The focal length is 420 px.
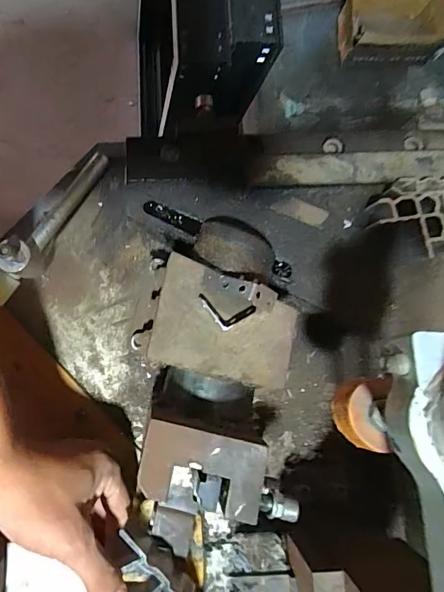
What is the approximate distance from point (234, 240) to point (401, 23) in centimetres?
49.4

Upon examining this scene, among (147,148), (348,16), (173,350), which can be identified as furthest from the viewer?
(348,16)

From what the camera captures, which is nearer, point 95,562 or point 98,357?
point 95,562

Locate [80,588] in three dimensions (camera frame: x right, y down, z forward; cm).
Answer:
(-10.9, 21.9, 33.2)

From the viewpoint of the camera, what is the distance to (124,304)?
1.328 feet

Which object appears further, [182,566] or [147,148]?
[147,148]

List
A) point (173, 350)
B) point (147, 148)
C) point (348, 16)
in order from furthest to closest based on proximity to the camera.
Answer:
point (348, 16) > point (147, 148) > point (173, 350)

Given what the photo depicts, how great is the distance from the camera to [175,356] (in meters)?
0.316

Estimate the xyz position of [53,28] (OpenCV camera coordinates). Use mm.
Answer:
(-625, -997, 1402)

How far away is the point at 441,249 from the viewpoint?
383 millimetres

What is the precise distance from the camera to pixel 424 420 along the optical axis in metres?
0.198

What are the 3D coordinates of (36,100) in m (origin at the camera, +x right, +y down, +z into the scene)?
(-0.685, -0.724, 1.410)

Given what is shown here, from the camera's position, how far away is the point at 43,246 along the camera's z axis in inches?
14.13

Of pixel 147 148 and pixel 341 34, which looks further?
pixel 341 34

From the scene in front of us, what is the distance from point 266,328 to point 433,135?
0.846ft

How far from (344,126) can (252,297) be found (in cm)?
42.5

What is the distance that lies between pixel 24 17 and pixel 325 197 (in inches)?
64.68

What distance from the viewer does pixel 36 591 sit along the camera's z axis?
0.323 metres

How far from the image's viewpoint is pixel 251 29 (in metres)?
0.503

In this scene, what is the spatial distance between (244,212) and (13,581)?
0.345 meters

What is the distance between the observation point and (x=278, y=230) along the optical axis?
38.8 cm

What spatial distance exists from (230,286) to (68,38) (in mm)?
1535

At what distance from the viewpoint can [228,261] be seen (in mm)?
340
